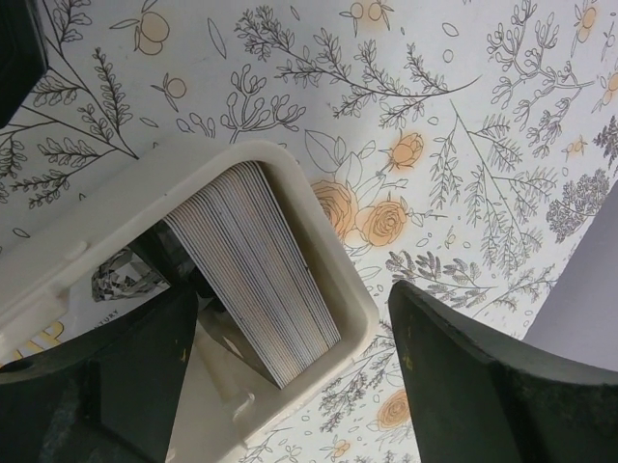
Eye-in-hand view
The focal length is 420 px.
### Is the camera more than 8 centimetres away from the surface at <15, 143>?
yes

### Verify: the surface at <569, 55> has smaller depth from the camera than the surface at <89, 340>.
no

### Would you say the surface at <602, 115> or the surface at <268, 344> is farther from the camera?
the surface at <602, 115>

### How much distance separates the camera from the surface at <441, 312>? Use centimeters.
10.8 centimetres

